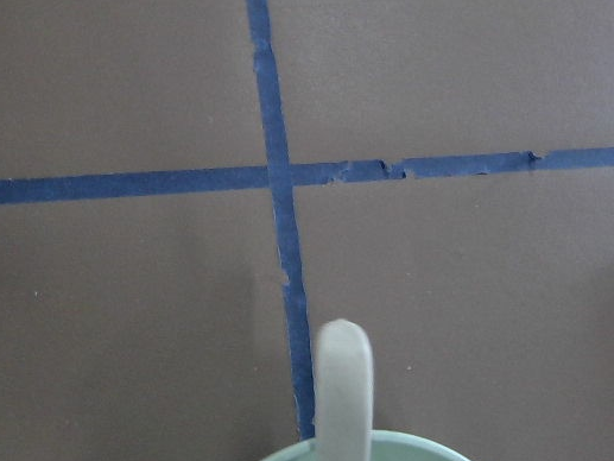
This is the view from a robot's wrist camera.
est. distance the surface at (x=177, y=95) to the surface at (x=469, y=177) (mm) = 137
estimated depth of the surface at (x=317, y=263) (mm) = 235
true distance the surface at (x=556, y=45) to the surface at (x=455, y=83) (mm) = 65
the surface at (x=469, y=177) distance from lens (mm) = 258
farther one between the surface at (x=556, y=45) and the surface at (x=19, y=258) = surface at (x=556, y=45)
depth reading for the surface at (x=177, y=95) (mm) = 236
